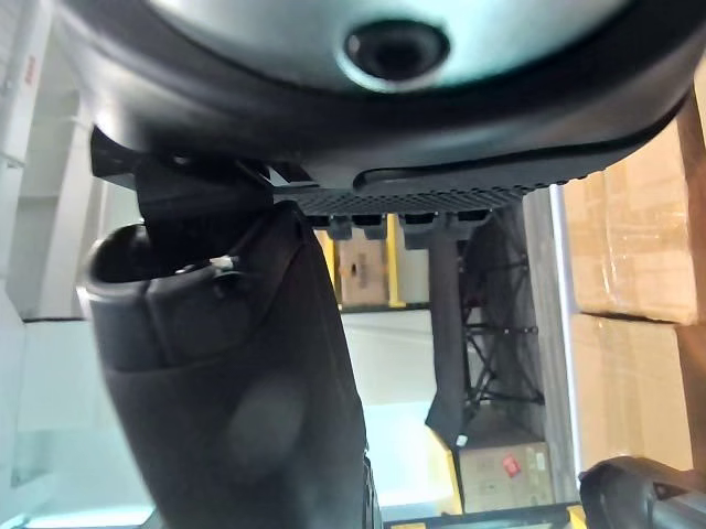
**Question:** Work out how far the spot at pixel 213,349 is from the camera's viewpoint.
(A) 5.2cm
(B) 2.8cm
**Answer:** A

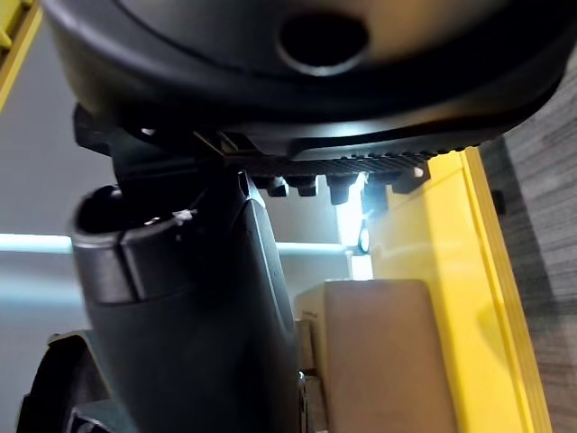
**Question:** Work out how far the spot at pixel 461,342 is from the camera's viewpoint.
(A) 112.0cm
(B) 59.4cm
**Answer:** B

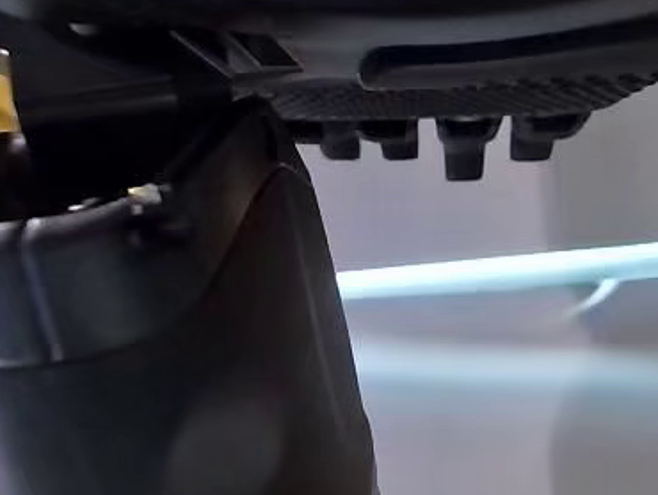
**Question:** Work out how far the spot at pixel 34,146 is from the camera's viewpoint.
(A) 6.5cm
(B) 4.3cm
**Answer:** A

